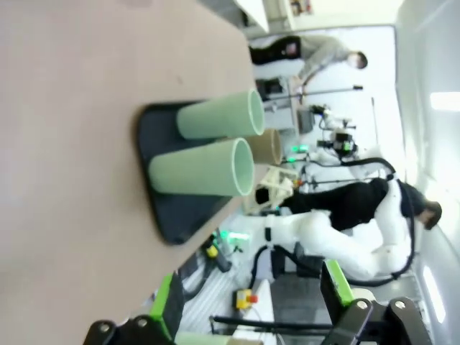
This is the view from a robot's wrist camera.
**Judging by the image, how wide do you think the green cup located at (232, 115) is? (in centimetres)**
Around 7.1cm

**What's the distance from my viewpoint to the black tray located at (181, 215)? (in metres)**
Around 0.505m

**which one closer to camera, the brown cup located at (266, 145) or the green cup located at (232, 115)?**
The green cup

